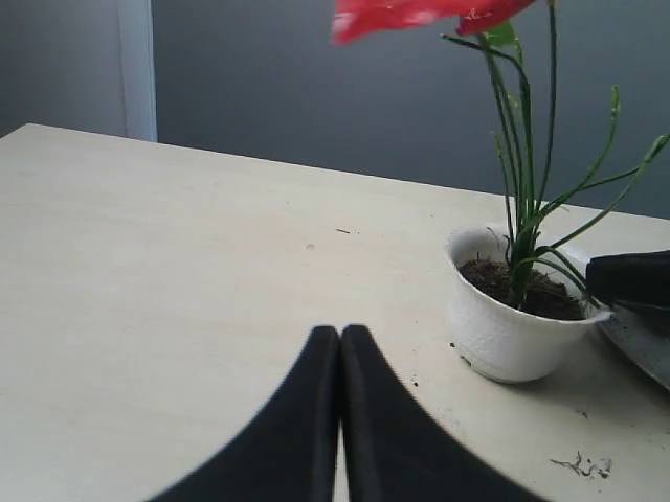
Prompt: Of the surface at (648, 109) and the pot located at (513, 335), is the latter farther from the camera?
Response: No

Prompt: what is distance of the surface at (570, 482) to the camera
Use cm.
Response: That's 33.8 centimeters.

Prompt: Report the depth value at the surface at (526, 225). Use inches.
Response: That's 16.2 inches.

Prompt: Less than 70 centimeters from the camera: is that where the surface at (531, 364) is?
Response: Yes

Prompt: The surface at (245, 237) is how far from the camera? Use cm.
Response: 54.8 centimeters, roughly.

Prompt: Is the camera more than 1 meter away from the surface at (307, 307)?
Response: No

